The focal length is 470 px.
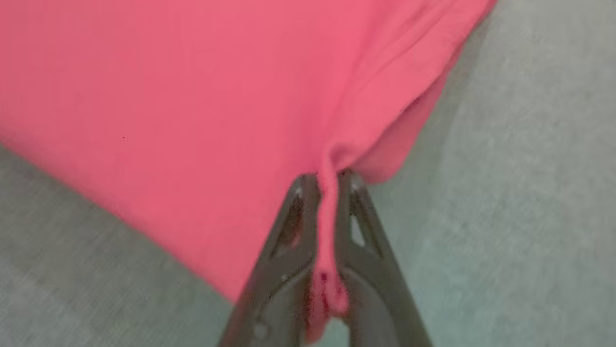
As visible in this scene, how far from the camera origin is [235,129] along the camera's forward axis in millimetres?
151

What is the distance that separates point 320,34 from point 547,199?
11.1 cm

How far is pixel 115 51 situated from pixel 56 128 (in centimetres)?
3.3

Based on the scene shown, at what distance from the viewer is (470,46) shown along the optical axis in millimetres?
214

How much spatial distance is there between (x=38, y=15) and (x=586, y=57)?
24.2cm

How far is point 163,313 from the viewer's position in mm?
149

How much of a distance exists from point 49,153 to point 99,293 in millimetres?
46

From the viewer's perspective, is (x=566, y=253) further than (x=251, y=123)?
Yes

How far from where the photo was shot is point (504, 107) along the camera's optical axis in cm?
20.2

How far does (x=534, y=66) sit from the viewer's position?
0.22m

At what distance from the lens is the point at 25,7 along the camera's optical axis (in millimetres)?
161

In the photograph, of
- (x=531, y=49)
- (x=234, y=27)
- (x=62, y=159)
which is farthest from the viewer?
(x=531, y=49)

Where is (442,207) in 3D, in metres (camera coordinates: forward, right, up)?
(0.176, 0.050, -0.013)

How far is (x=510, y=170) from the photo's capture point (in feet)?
0.62

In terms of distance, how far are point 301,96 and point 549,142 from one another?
0.11 metres

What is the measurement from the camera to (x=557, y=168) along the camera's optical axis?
193mm

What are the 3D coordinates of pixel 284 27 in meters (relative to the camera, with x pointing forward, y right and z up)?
(0.173, -0.009, 0.054)

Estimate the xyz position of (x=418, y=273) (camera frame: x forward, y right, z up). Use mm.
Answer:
(164, 38, -35)

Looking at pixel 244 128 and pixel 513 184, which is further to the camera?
pixel 513 184

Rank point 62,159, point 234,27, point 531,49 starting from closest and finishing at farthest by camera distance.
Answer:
point 62,159 < point 234,27 < point 531,49

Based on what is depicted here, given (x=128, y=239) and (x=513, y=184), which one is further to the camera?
(x=513, y=184)

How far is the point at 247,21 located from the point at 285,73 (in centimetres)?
2.8

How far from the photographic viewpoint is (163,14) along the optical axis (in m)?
0.17
